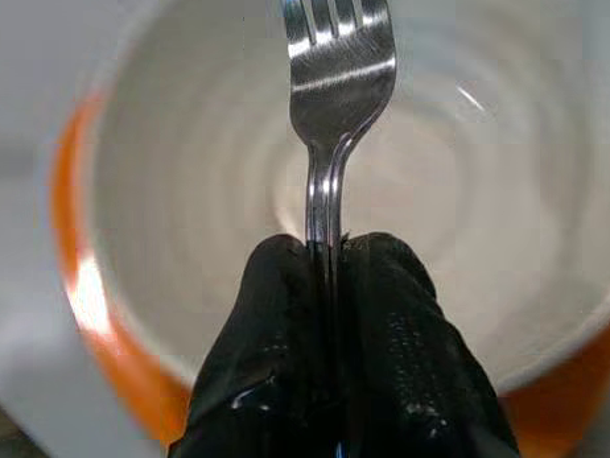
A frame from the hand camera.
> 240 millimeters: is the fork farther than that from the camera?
No.
